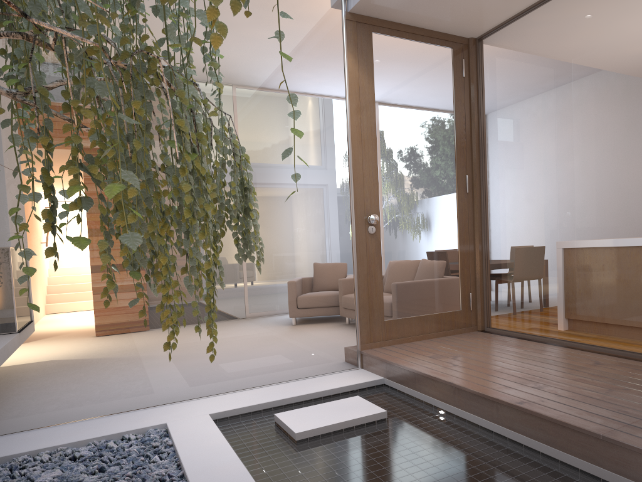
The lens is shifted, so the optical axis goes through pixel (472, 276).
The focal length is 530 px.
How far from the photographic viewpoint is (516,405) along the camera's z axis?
8.06ft

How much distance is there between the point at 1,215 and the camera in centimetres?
277

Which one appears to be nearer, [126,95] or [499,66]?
[126,95]

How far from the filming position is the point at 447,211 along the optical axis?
4.35 meters

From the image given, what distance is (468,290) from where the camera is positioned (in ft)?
14.7

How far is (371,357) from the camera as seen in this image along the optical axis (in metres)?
3.80

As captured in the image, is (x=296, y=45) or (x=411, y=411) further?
(x=296, y=45)

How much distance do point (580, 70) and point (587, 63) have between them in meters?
0.06

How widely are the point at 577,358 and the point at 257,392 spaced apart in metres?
2.07

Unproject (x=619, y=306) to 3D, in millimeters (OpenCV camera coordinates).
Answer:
(958, 190, 3359)

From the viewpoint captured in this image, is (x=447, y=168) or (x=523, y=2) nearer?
(x=523, y=2)

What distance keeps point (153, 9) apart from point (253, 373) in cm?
276

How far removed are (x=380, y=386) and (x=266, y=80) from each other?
2.20m

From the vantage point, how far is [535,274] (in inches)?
157

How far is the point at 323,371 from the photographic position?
3.79 meters

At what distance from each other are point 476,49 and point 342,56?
1186 millimetres

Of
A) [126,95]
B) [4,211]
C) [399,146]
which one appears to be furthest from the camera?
[399,146]

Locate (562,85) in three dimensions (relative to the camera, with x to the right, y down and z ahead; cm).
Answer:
(62, -132, 365)

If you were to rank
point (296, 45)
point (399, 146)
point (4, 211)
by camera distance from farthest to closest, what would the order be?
point (399, 146) > point (296, 45) > point (4, 211)

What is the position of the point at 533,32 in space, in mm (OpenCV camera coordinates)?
(432, -1782, 3848)

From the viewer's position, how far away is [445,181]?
170 inches

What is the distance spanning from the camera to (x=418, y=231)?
13.8ft

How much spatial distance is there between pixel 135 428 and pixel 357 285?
1619 mm
